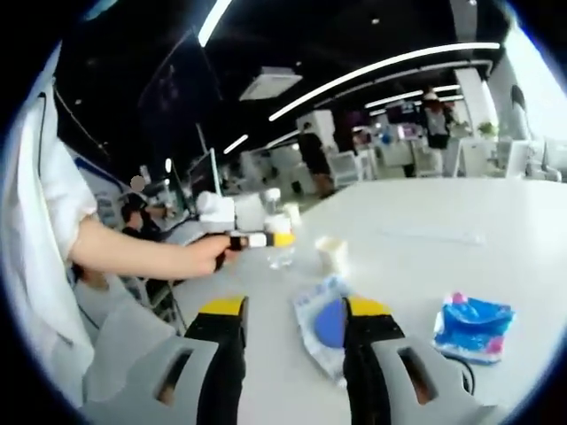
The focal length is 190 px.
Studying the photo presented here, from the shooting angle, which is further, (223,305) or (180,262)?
(180,262)

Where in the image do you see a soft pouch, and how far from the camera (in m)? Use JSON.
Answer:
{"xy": [322, 330], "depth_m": 0.255}

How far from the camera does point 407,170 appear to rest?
135.22 inches

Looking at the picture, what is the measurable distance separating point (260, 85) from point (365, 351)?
3479 mm

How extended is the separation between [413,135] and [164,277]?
3708 mm

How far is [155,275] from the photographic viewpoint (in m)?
0.246

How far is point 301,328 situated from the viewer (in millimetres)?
270

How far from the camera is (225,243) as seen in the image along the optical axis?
12.44 inches

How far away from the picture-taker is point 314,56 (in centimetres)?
233.2

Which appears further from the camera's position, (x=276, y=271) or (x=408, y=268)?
(x=276, y=271)

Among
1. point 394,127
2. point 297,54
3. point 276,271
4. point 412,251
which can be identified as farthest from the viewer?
point 394,127

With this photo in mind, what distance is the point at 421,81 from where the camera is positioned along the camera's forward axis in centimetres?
306.2

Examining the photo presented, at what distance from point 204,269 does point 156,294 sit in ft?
4.645

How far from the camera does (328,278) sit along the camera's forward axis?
1.152 ft

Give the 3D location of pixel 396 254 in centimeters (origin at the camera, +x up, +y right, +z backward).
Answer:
(-9.0, 24.2, -38.3)

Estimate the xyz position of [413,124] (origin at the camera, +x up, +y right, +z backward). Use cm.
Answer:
(160.6, 211.8, -250.0)

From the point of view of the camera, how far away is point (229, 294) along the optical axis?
442 mm

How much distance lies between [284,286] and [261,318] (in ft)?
0.335
